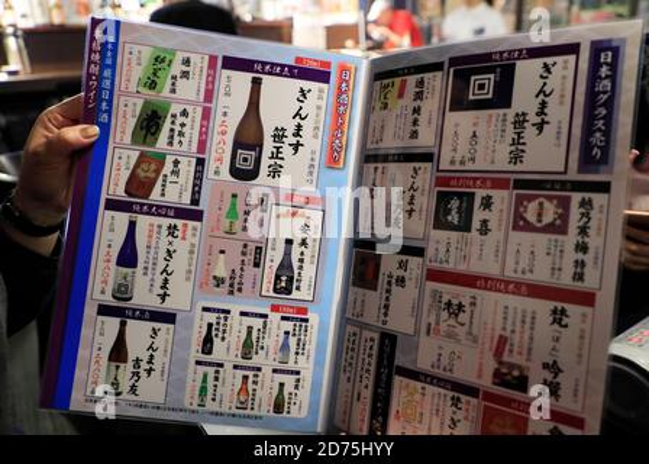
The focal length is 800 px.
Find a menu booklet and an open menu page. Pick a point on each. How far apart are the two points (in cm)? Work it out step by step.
Menu booklet: at (346, 231), depth ~ 60.4 cm
Open menu page: at (206, 231), depth ~ 59.5 cm
Gap in the image plane ~ 10.4 cm
Depth gap = 60.4 - 59.5 = 0.9 cm
Straight-line distance = sqrt(gap in the image plane**2 + depth gap**2) = sqrt(10.4**2 + 0.9**2) = 10.4 cm
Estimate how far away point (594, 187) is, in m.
0.50
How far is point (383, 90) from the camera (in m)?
0.59
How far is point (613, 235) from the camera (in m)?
0.49
